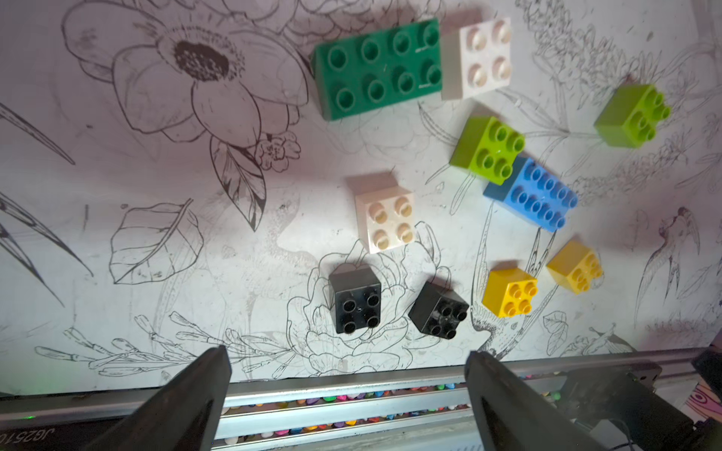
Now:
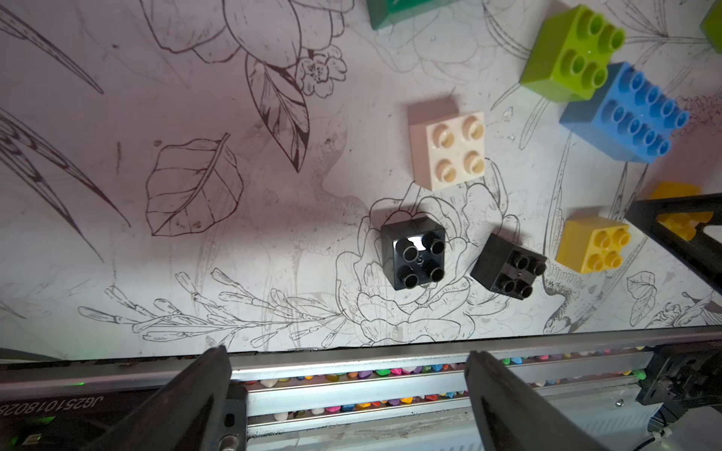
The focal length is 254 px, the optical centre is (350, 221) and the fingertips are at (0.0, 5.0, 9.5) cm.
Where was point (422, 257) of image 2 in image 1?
[361, 307]
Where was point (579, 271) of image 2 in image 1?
[498, 315]
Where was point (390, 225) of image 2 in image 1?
[337, 274]
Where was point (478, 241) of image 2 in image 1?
[415, 288]
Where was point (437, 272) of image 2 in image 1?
[372, 320]
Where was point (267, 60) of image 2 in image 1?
[230, 141]
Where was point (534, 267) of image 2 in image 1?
[458, 314]
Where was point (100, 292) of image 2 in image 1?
[59, 333]
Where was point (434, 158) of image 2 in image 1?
[371, 228]
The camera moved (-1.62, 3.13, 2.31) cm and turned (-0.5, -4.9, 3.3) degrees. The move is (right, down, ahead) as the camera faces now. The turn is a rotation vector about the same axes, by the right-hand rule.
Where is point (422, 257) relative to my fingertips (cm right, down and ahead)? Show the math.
Match in image 1: (361, 307)
Lens distortion: small, but non-square pixels can throw off triangulation
Estimated depth ≈ 14.4 cm
Right of the camera = (x - centre x) * depth / focal length = (422 - 350) * 14.4 / 254 = 4.1 cm
Down from the camera = (y - centre y) * depth / focal length = (257 - 221) * 14.4 / 254 = 2.0 cm
From the fingertips = (right, down, depth) - fingertips = (4.1, 2.0, 14.4) - (0.0, 5.0, 9.5) = (4.1, -3.0, 4.9) cm
Between the fingers? no
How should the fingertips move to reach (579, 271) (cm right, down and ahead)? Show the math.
Match in image 1: (498, 315)
Lens distortion: small
Corrected for the turn = (498, 315) rotated by (0.5, 4.9, -3.3) degrees = (534, 308)
Shift in x = 534 - 579 = -45 px
Pixels from centre = 534 - 350 = 184 px
Depth = (focal length * move right - pixels from centre * move ahead) / shift = (254 * (-1.62) - 184 * 2.31) / (-45) = (-411.48 - 425.04) / (-45) = -836.52 / (-45) = 18.6 cm
Right of the camera ≈ 16.9 cm
Down from the camera ≈ 3.4 cm
From the fingertips = (right, down, depth) - fingertips = (16.9, 3.4, 18.6) - (0.0, 5.0, 9.5) = (16.9, -1.6, 9.1) cm
Between the fingers? no
